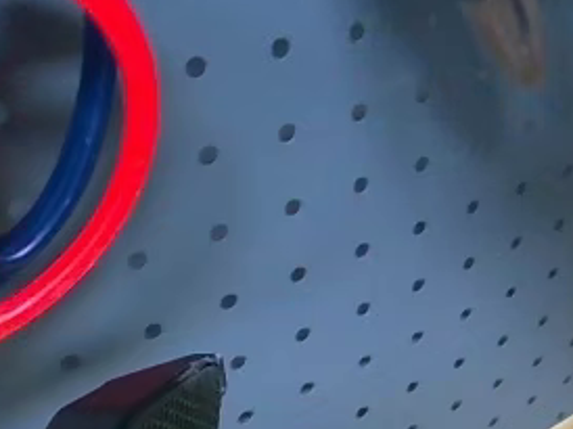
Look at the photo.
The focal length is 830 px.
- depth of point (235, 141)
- Around 9.1 in.
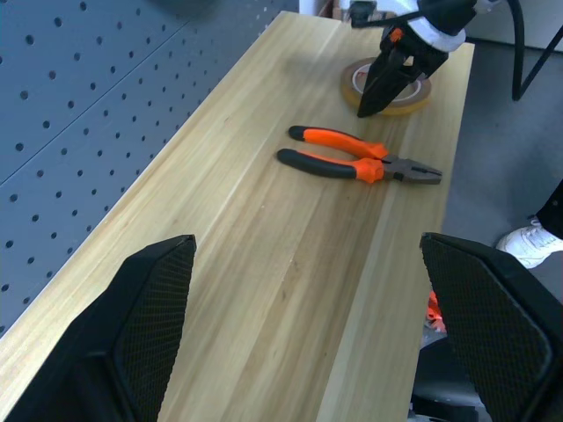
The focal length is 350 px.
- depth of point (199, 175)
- Around 13.6 in.
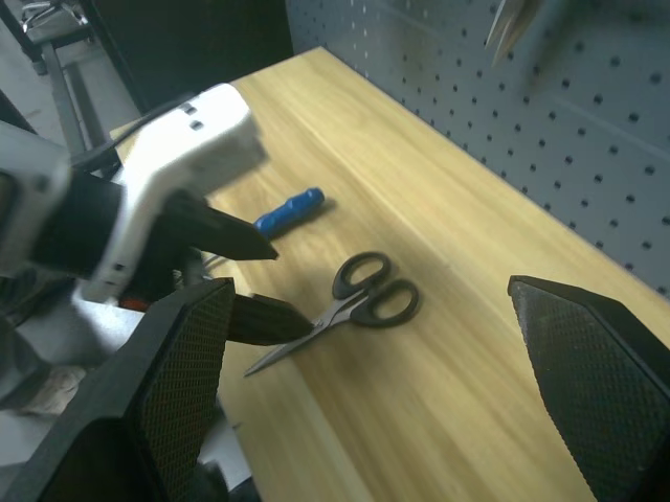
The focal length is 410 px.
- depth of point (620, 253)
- Around 11.6 in.
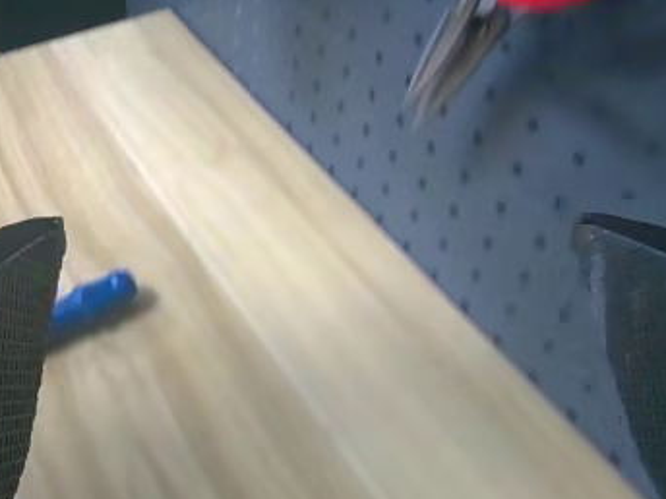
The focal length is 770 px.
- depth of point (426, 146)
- Around 15.2 in.
